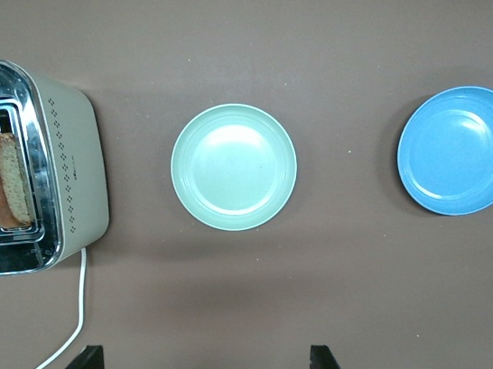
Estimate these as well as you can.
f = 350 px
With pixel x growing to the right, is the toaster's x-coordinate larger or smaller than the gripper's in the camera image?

smaller

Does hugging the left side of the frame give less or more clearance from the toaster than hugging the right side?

less

